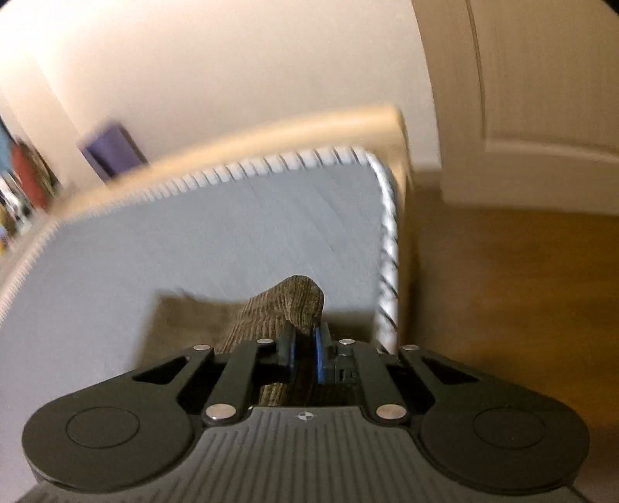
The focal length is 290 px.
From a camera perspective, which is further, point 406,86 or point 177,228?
point 406,86

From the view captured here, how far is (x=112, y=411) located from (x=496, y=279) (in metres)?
0.809

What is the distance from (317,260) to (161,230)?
342 millimetres

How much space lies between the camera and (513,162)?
594mm

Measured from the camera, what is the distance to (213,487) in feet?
0.116

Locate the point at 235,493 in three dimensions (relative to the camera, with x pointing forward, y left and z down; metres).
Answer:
(0.035, 0.012, 0.038)

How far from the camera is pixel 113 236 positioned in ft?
1.932

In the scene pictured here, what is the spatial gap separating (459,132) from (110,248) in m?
0.865

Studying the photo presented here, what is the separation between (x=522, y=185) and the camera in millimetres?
635

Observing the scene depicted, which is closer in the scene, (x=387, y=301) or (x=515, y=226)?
(x=387, y=301)

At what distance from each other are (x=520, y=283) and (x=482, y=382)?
2.493 feet

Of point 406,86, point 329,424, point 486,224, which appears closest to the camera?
point 329,424

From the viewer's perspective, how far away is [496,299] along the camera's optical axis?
62.0cm

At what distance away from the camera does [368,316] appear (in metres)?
0.240

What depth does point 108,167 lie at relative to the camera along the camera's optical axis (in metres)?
0.913

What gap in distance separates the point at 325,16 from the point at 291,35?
0.365ft

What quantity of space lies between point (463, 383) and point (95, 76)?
4.530ft

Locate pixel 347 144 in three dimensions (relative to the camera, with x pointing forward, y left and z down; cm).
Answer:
(40.7, -5.7, -17.5)

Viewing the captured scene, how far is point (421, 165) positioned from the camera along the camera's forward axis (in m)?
0.832

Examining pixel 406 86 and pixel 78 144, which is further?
pixel 78 144

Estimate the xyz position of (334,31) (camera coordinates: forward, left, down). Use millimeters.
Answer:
(577, -65, -600)

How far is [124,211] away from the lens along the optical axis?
67.0cm

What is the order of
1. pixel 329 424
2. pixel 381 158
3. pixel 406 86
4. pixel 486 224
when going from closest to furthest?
pixel 329 424 → pixel 381 158 → pixel 406 86 → pixel 486 224
